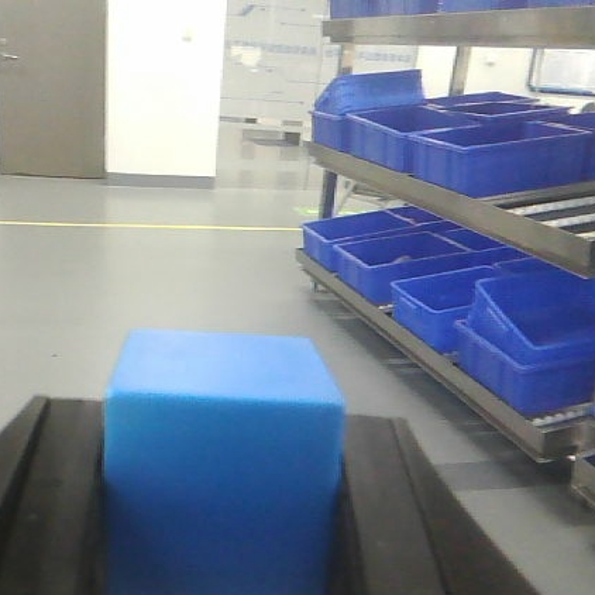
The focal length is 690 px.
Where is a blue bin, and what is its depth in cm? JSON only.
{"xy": [491, 158], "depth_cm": 211.3}
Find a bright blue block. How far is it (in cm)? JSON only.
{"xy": [224, 423], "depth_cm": 9.1}
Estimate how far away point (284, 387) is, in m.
0.094
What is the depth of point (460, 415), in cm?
234.0
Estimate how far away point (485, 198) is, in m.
2.138
